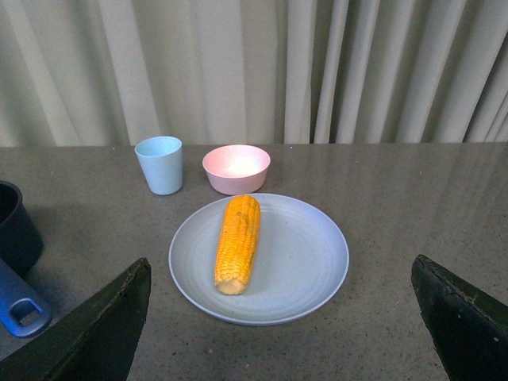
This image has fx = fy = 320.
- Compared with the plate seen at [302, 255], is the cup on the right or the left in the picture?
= left
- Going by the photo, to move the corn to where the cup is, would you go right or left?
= left
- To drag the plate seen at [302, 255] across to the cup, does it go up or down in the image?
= up
